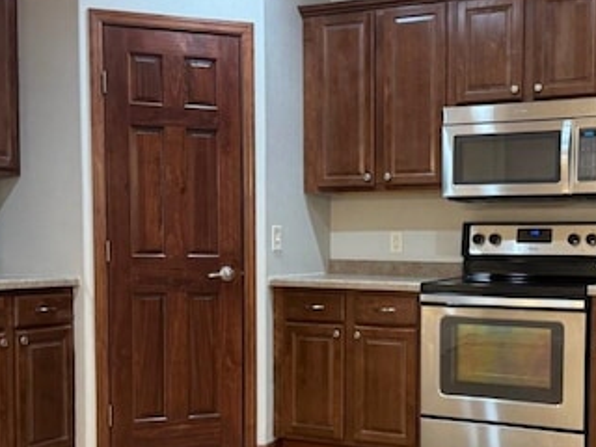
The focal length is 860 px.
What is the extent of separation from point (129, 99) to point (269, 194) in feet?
2.52

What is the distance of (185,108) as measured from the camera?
415 centimetres

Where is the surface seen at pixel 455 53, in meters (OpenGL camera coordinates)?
(0.75, 0.81, -4.13)

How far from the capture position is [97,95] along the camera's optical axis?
405 cm

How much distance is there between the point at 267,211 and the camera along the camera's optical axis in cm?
426

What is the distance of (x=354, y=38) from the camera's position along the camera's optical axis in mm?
4418

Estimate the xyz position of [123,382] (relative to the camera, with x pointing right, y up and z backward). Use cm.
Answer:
(-80, -74, -402)

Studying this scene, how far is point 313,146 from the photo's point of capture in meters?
4.52

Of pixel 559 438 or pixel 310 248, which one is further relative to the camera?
pixel 310 248

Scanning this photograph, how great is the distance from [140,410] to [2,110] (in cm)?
150

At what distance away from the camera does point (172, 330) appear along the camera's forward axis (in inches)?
161

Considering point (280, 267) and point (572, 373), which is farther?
point (280, 267)

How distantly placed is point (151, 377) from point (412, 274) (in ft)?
4.73

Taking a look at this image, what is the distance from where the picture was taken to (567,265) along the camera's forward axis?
3.96 meters

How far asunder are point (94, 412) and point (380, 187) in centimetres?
174

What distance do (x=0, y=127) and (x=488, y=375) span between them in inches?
97.2

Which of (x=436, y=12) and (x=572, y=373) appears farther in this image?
(x=436, y=12)

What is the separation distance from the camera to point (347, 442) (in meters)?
4.10

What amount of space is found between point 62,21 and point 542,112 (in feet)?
7.24

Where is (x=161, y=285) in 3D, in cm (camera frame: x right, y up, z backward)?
(-63, -30, -408)

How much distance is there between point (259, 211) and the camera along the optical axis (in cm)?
422
